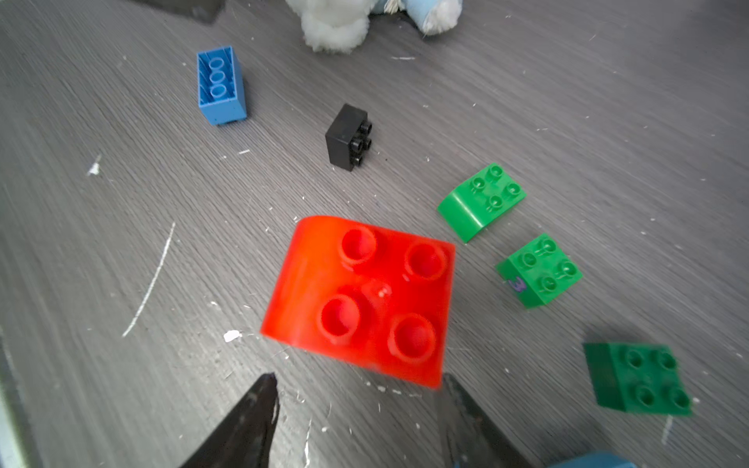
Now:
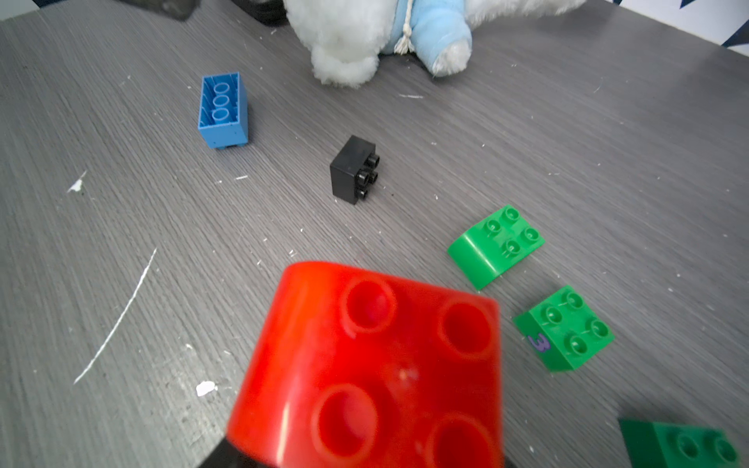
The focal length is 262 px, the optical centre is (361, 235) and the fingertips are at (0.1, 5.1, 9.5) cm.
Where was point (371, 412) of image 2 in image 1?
[356, 312]
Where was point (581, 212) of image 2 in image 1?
[565, 165]
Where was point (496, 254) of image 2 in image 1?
[480, 209]
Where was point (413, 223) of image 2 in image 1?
[406, 185]
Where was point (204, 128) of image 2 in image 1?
[205, 106]
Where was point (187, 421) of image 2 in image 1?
[220, 361]
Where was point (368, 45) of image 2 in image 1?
[357, 6]
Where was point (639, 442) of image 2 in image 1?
[596, 359]
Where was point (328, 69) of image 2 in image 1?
[319, 35]
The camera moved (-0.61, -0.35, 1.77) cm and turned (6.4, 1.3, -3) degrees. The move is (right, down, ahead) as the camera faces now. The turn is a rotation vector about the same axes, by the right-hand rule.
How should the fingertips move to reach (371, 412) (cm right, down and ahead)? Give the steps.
Match in image 1: (356, 312)
Lens distortion: small
Without the rotation = (356, 312) rotated by (-6.4, -1.3, 3) degrees = (345, 345)
Shift in y = 345 - 412 = -67 px
Pixels from centre = 345 - 235 = 110 px
Depth = (focal length · move down - pixels from centre · move ahead) / shift = (262 · (-0.35) - 110 · 1.77) / (-67) = (-91.7 - 194.7) / (-67) = -286.4 / (-67) = 4.3 cm
Right of the camera ≈ 0.2 cm
Down from the camera ≈ 2.7 cm
Offset = (right, down, depth) - fingertips = (0.2, 2.7, 4.3) - (0.1, 5.1, 9.5) = (0.1, -2.4, -5.2) cm
Would the fingertips close on that exact spot? no
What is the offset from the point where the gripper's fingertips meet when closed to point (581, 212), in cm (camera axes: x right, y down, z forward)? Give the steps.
Match in image 1: (565, 165)
Lens distortion: small
Without the rotation = (565, 165) rotated by (-6.4, -1.3, 3) degrees = (554, 207)
Shift in x = 554 - 581 = -27 px
Pixels from centre = 554 - 361 = 193 px
Depth = (focal length · move right - pixels from centre · move ahead) / shift = (262 · (-0.61) - 193 · 1.77) / (-27) = (-159.82 - 341.61) / (-27) = -501.43 / (-27) = 18.6 cm
Right of the camera = (x - centre x) · depth / focal length = (581 - 361) · 18.6 / 262 = 15.6 cm
Down from the camera = (y - centre y) · depth / focal length = (212 - 235) · 18.6 / 262 = -1.6 cm
Offset = (right, down, depth) - fingertips = (15.6, -1.6, 18.6) - (0.1, 5.1, 9.5) = (15.5, -6.7, 9.1) cm
Would the fingertips close on that exact spot? no
